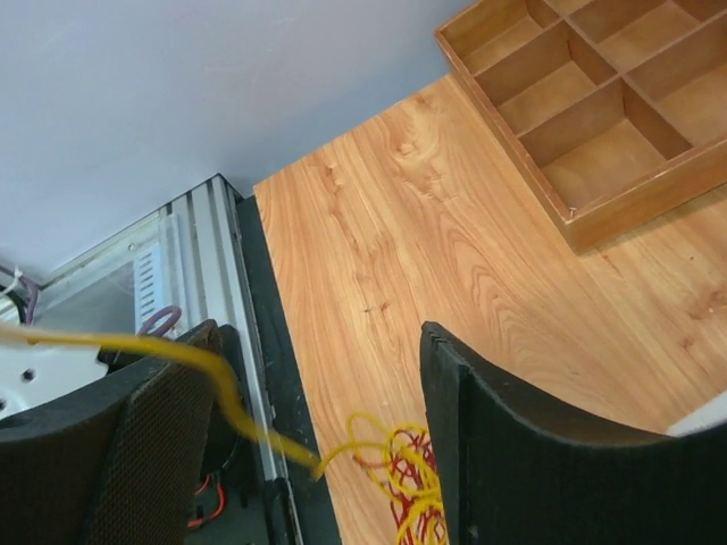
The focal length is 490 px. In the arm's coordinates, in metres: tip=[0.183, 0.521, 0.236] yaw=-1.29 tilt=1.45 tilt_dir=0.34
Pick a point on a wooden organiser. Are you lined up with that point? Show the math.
Wooden organiser: pixel (641, 97)
Going straight down, the gripper lands at: (466, 466)
Gap right in the image ≈ 0.162 m
Gap up in the image ≈ 0.218 m
Image right, in the arm's axes = (cos(yaw), sin(yaw)) = (cos(-1.29), sin(-1.29)) = (0.277, -0.961)
Image up, in the arm's axes = (-sin(yaw), cos(yaw)) = (0.961, 0.277)
Move = gap right × image right + gap up × image up = 0.162 × (0.277, -0.961) + 0.218 × (0.961, 0.277) = (0.254, -0.095) m
Goal = tip + move = (0.183, 0.521) + (0.254, -0.095) = (0.437, 0.426) m
Length of the move = √(0.254² + (-0.095)²) = 0.271 m
Lined up (within 0.02 m)? 0.271 ≥ 0.02, so no
